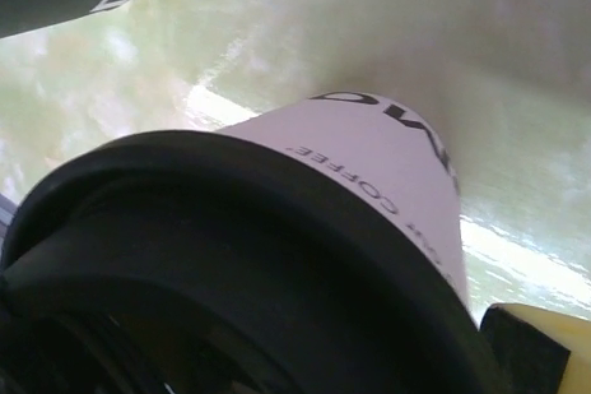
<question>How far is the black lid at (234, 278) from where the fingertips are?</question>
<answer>4.4 centimeters</answer>
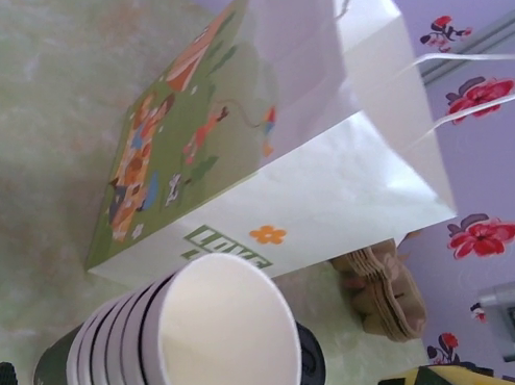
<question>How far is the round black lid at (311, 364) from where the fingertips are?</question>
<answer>34.8 centimeters</answer>
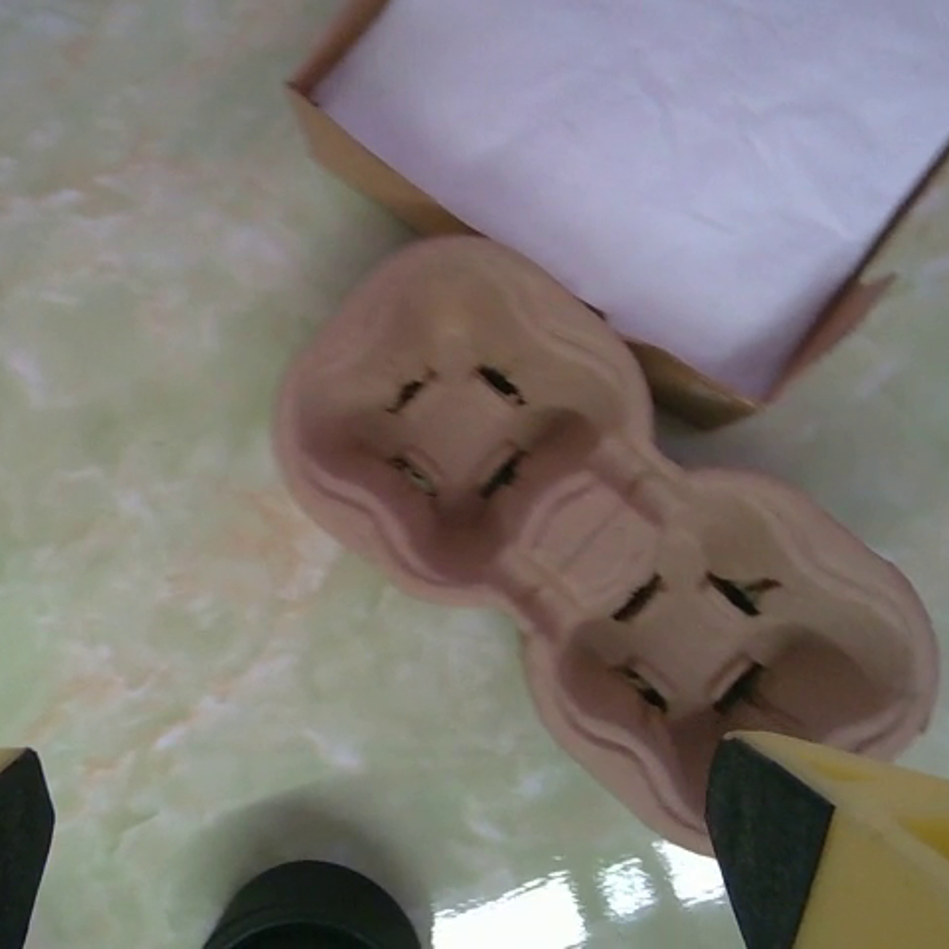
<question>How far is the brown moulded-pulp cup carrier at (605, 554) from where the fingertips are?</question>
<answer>15.9 centimeters</answer>
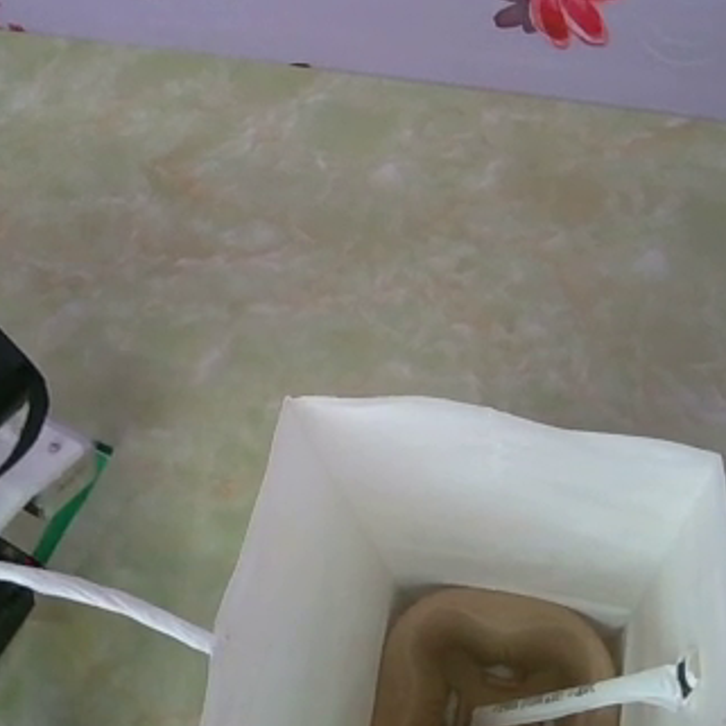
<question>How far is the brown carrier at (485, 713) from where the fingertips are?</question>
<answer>34.6 centimeters</answer>
